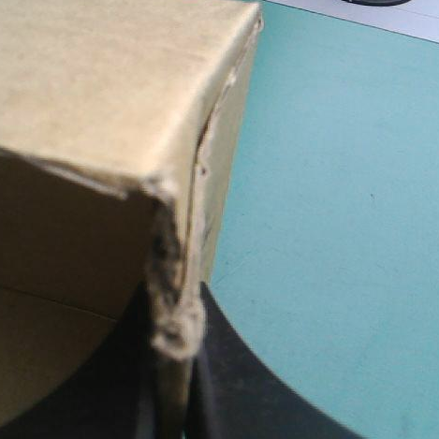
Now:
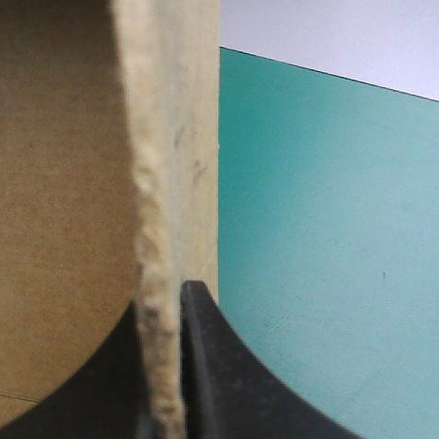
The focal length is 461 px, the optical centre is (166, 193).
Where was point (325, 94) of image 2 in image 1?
[267, 16]
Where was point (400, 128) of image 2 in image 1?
[356, 51]
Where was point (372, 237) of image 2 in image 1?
[347, 155]
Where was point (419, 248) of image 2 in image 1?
[406, 166]
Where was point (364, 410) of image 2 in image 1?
[382, 367]
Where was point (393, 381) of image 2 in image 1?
[412, 324]
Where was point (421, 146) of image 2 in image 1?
[383, 68]
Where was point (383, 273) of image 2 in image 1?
[369, 194]
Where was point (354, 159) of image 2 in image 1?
[311, 77]
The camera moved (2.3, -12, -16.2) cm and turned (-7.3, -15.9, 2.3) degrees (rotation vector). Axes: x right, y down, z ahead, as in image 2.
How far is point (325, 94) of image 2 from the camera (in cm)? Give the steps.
Same point in image 1: (267, 16)
Lens distortion: small
Without the rotation = (267, 16) rotated by (7.3, 15.9, -2.3) degrees = (416, -88)
Shift in y = -88 − 94 = -182 px
Pixels from centre = -88 − 193 = -281 px
Depth = (focal length × move down − pixels from centre × move ahead) / shift = (461 × (-12) − (-281) × (-16.2)) / (-182) = (-5532 − 4552.2) / (-182) = -10084.2 / (-182) = 55.4 cm
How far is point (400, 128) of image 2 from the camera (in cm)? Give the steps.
Same point in image 1: (356, 51)
Lens distortion: small
Without the rotation = (356, 51) rotated by (7.3, 15.9, -2.3) degrees = (539, -63)
Shift in y = -63 − 128 = -191 px
Pixels from centre = -63 − 193 = -256 px
Depth = (focal length × move down − pixels from centre × move ahead) / shift = (461 × (-12) − (-256) × (-16.2)) / (-191) = (-5532 − 4147.2) / (-191) = -9679.2 / (-191) = 50.7 cm
